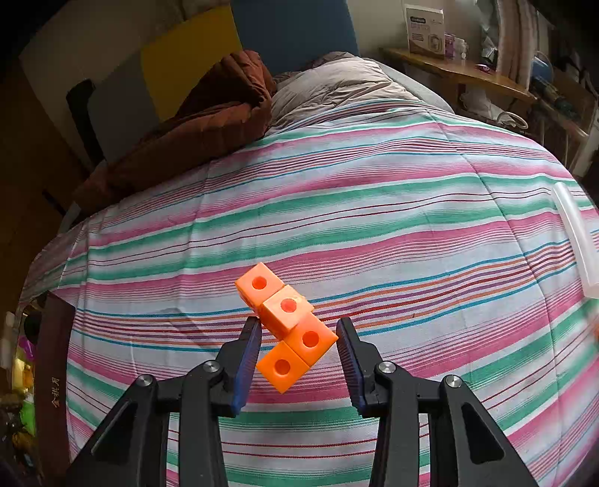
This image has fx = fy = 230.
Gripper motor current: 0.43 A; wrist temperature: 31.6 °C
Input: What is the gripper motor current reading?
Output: 0.43 A
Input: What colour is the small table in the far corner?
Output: The table is brown.
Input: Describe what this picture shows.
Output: A two-fingered gripper is at some joined orange cubes above a bed with a striped cover, with a small wooden table in the far corner.
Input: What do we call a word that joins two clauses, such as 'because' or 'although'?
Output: It is called a conjunction.
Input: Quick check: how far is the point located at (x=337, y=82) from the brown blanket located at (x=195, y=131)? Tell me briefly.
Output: Looks like 0.293 metres.
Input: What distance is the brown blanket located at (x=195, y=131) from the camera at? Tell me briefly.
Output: 0.246 metres.
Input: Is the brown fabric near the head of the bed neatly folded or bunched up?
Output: It is bunched up.
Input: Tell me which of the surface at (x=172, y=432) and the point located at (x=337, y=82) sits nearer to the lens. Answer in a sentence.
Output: The surface at (x=172, y=432) is closer to the camera.
